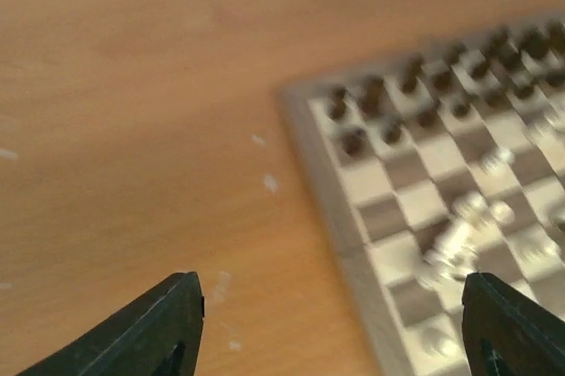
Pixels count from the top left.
Input: How far do the arm's fingertips sit from the board at pixel [386, 195]?
Output: approx. 207 mm
